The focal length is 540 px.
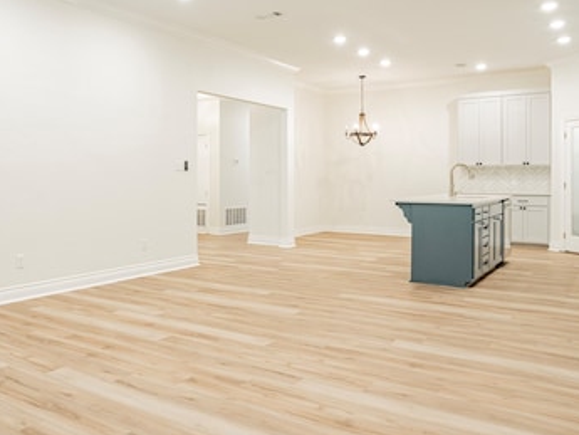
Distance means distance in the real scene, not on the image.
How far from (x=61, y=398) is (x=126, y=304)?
2.12 meters

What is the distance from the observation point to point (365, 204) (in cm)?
1177

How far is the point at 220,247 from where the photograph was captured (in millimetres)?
8894

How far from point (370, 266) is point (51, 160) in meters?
4.27

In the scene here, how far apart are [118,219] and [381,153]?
7009 millimetres

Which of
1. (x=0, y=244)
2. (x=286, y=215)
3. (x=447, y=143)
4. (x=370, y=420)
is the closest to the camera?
(x=370, y=420)

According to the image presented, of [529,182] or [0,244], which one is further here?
[529,182]

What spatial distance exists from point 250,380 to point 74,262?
302 cm

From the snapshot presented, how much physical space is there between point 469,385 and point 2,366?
268cm

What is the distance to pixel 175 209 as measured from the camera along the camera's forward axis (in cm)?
664

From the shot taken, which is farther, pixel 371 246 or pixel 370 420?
pixel 371 246

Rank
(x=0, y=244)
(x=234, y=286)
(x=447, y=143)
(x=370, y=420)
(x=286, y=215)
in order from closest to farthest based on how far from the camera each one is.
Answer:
1. (x=370, y=420)
2. (x=0, y=244)
3. (x=234, y=286)
4. (x=286, y=215)
5. (x=447, y=143)

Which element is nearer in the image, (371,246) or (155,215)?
(155,215)

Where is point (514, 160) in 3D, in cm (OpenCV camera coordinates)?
(383, -103, 1013)

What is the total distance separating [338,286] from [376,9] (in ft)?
10.3

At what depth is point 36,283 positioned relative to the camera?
16.1 ft

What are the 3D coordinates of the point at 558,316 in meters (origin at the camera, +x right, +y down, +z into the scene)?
(2.16, 0.79, 4.94)

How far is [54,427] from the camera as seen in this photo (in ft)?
7.73

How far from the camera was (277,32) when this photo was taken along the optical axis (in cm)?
706

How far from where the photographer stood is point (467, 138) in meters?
10.5

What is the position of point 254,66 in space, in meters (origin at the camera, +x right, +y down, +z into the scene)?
(-0.56, -2.35, 8.23)

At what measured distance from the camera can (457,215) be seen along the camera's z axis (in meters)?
6.05

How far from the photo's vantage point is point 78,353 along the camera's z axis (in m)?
3.38
